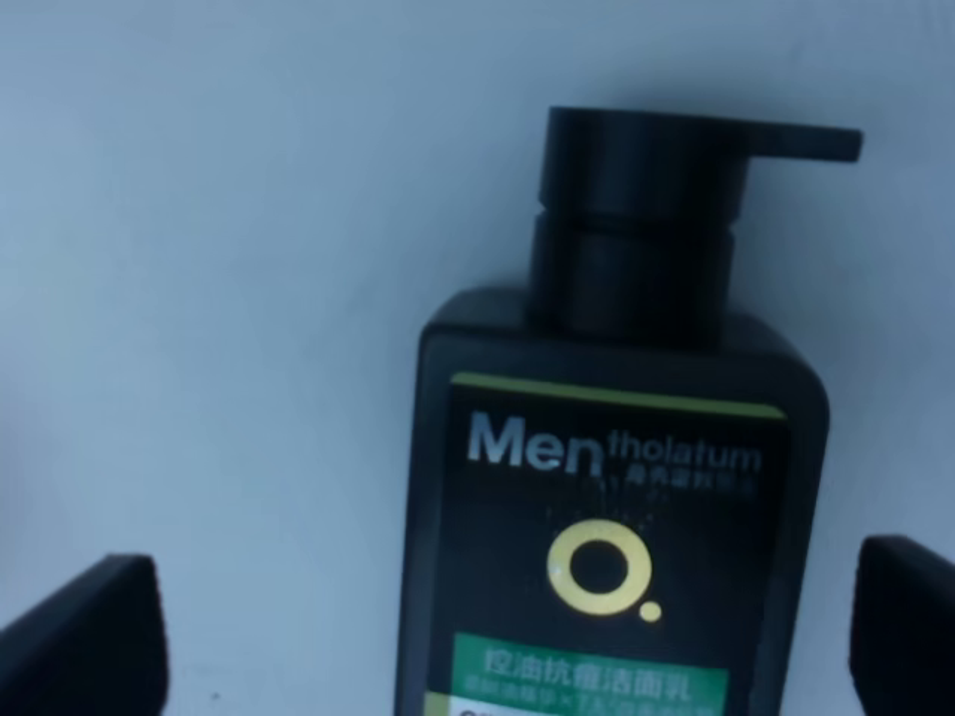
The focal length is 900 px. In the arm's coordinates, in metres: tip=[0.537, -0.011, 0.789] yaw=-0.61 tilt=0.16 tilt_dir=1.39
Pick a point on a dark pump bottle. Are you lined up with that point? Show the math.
Dark pump bottle: at (618, 446)
Spot straight below the gripper: (517, 504)
Offset right in the image ≈ 0.016 m
Offset up in the image ≈ 0.010 m
Image right, in the arm's axes = (cos(yaw), sin(yaw)) = (cos(-0.61), sin(-0.61)) = (0.820, -0.573)
Image up, in the arm's axes = (-sin(yaw), cos(yaw)) = (0.573, 0.820)
Move = offset right * image right + offset up * image up = 0.016 * (0.820, -0.573) + 0.010 * (0.573, 0.820) = (0.019, -0.001) m
Goal = tip + move = (0.537, -0.011) + (0.019, -0.001) = (0.556, -0.012) m
Length of the move = sqrt(0.019^2 + (-0.001)^2) = 0.019 m
Lined up (within 0.02 m)? 0.019 < 0.02, so yes
